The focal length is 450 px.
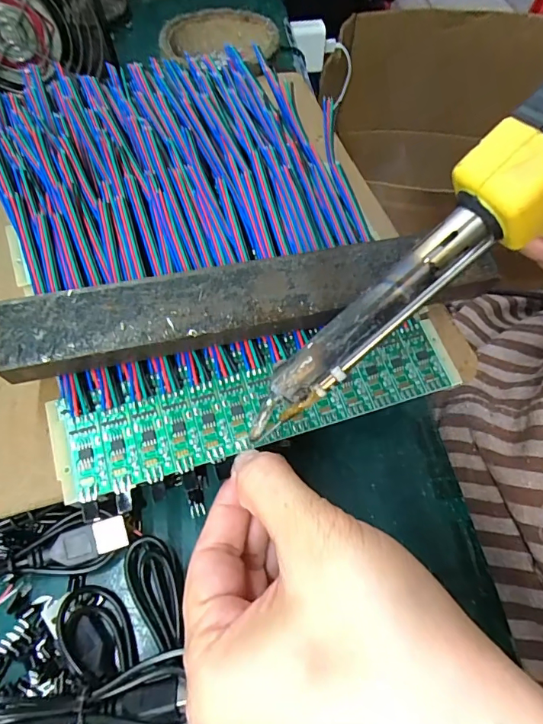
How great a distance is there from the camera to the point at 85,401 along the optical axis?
183mm

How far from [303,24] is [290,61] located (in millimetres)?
169

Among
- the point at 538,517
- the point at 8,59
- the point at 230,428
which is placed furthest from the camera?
the point at 8,59

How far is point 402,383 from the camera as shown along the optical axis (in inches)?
7.70

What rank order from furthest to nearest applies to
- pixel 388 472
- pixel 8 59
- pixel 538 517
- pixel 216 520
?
pixel 8 59
pixel 538 517
pixel 388 472
pixel 216 520

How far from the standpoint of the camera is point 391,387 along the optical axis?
19.5 cm

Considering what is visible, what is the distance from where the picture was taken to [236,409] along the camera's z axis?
0.19m

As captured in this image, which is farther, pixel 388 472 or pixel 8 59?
pixel 8 59

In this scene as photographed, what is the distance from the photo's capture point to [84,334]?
0.577 ft

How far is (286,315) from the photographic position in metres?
0.19

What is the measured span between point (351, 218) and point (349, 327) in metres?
0.11

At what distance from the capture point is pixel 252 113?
0.24m

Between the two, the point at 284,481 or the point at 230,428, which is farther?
the point at 230,428

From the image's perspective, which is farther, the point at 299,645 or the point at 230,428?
the point at 230,428

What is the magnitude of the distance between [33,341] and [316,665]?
146mm

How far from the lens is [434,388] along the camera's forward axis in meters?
0.20

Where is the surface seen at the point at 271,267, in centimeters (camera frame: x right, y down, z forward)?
(0.0, -4.1, 19.7)

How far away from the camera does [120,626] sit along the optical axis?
6.87 inches

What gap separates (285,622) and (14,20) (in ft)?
1.26

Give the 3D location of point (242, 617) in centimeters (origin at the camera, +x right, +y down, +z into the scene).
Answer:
(-0.8, 7.3, 12.8)

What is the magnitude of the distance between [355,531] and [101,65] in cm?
36.6

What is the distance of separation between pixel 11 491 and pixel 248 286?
123 millimetres

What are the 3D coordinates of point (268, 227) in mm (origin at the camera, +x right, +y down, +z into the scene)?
(-2, -67, 225)
